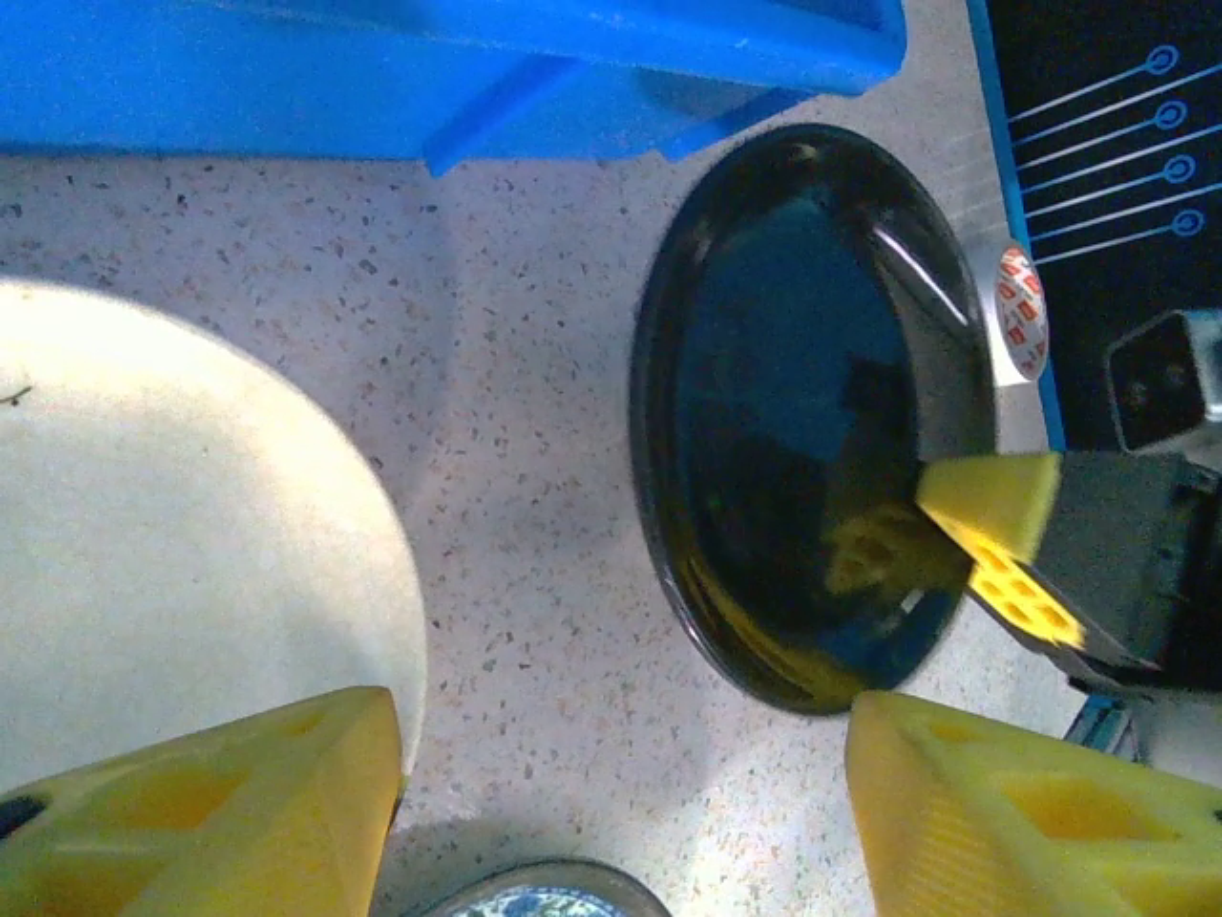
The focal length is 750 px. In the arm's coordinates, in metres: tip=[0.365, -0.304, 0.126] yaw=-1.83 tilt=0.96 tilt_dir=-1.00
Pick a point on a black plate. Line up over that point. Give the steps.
Black plate: pixel (802, 421)
Spot straight below the gripper: (298, 664)
Offset right in the picture ≈ 0.112 m
Offset up in the picture ≈ 0.066 m
Picture right, in the arm's axes = (cos(yaw), sin(yaw)) = (cos(-1.83), sin(-1.83)) = (-0.256, -0.967)
Picture up, in the arm's axes = (-sin(yaw), cos(yaw)) = (0.967, -0.256)
Move = offset right * picture right + offset up * picture up = 0.112 * (-0.256, -0.967) + 0.066 * (0.967, -0.256) = (0.035, -0.125) m
Target = tip + move = (0.365, -0.304) + (0.035, -0.125) = (0.400, -0.429) m
Length of the move = sqrt(0.035^2 + (-0.125)^2) = 0.130 m
Lined up before moving (within 0.02 m)? 0.130 >= 0.02, so no
